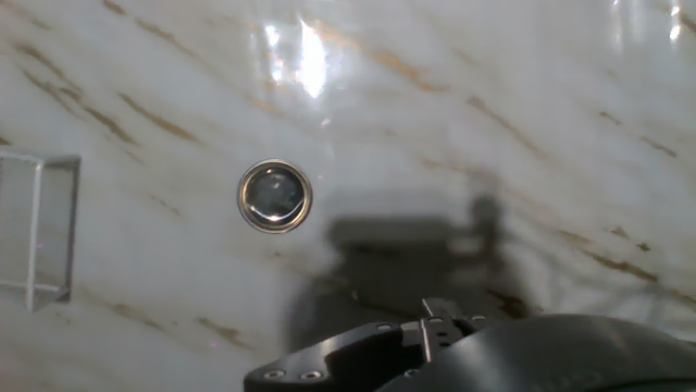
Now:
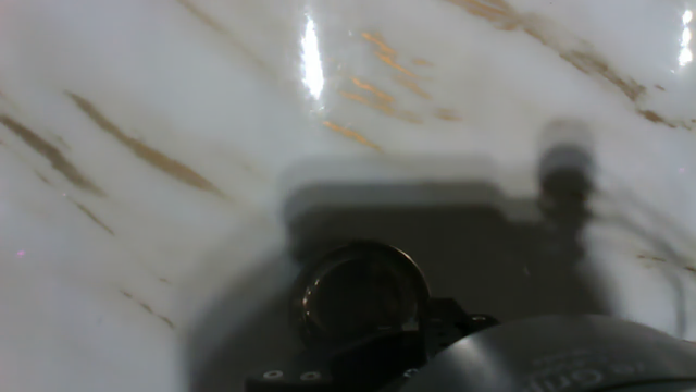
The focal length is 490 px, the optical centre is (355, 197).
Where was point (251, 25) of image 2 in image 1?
[207, 54]
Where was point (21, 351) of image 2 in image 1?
[99, 230]
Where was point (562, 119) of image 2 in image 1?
[375, 92]
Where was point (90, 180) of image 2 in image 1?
[131, 138]
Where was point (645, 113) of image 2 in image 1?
[419, 86]
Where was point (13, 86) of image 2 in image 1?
[89, 92]
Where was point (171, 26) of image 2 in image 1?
[167, 57]
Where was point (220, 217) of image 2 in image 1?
[198, 154]
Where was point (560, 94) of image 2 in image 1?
[372, 79]
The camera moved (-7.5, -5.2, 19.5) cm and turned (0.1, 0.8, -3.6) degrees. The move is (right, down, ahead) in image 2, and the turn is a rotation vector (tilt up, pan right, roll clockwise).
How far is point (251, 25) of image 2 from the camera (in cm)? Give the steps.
In image 1: (207, 54)
Lens distortion: small
Without the rotation = (207, 54) rotated by (-0.1, -0.8, 3.6) degrees = (209, 45)
Parallax in x = 209 - 251 = -42 px
Pixels from centre = 209 - 355 = -146 px
Depth = (focal length * move right - pixels from centre * move ahead) / parallax = (490 * (-7.5) - (-146) * 19.5) / (-42) = (-3675 - (-2847)) / (-42) = -828 / (-42) = 19.7 cm
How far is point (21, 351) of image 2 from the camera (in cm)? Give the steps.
In image 1: (99, 230)
Lens distortion: small
Without the rotation = (99, 230) rotated by (-0.1, -0.8, 3.6) degrees = (89, 215)
Parallax in y = 215 - 351 = -136 px
Pixels from centre = 215 - 197 = 18 px
Depth = (focal length * move down - pixels from centre * move ahead) / parallax = (490 * (-5.2) - 18 * 19.5) / (-136) = (-2548 - 351) / (-136) = -2899 / (-136) = 21.3 cm
